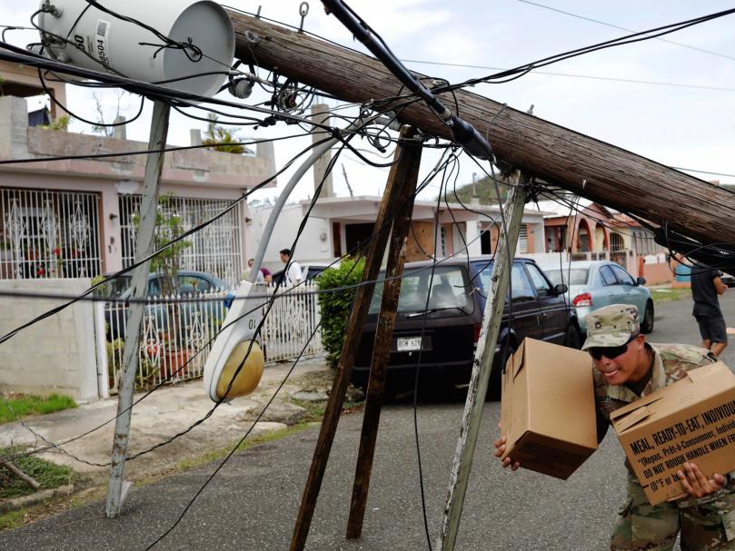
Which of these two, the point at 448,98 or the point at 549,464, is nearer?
the point at 549,464

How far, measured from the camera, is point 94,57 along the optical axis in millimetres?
4885

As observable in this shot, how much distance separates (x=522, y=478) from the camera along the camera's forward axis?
6.78m

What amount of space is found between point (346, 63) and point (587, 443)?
107 inches

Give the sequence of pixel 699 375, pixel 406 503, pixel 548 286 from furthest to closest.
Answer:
pixel 548 286
pixel 406 503
pixel 699 375

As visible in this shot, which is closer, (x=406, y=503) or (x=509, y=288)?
(x=509, y=288)

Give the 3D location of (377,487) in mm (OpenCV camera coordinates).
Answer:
(81, 1719, 6701)

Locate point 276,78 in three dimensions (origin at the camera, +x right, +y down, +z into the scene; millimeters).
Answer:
(-588, -1275, 5375)

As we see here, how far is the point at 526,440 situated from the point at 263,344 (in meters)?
9.44

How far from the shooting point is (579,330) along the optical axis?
12984 millimetres

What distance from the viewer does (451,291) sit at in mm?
9958

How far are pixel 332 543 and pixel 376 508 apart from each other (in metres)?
0.74

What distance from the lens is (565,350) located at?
4133mm

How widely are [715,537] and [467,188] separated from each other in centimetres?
5470

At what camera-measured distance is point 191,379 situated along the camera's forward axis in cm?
1139

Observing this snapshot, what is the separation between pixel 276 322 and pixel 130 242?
4918 mm

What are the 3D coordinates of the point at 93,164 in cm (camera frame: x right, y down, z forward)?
(-503, -203, 1522)

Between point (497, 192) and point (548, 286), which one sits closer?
point (497, 192)

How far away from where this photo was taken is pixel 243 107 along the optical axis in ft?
13.6

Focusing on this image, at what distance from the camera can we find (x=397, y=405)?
10.4 metres

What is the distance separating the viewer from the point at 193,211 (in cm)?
1783

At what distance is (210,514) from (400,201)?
282 centimetres

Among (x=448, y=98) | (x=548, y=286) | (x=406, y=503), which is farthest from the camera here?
(x=548, y=286)
